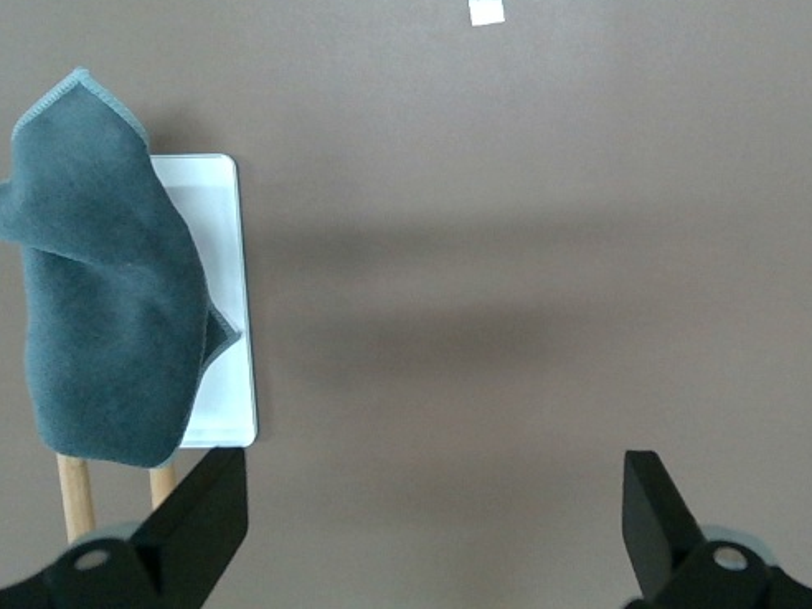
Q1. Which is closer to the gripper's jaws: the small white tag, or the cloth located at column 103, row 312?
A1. the cloth

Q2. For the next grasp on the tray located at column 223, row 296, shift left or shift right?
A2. left

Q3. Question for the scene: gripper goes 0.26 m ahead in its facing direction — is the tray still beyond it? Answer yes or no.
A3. yes

